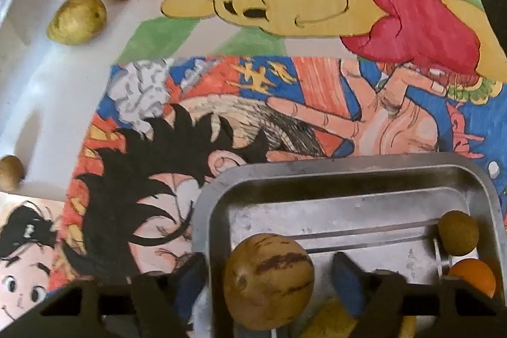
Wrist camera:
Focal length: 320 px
**If a finger tracing straight across the picture must touch the small brown fruit at pixel (9, 171) before the striped brown-yellow fruit at pixel (268, 280), does it start from the left or right?**
left

**Drawing a vertical divider line midway between the small brown fruit at pixel (9, 171) and the striped brown-yellow fruit at pixel (268, 280), which side of it is the striped brown-yellow fruit at pixel (268, 280) on, left or right?**
right

**Is it false that the metal tray at pixel (351, 164) sits left of the photo's centre?**
yes

**After spinning the image half a turn, is the metal tray at pixel (351, 164) on the right-hand side?**
no

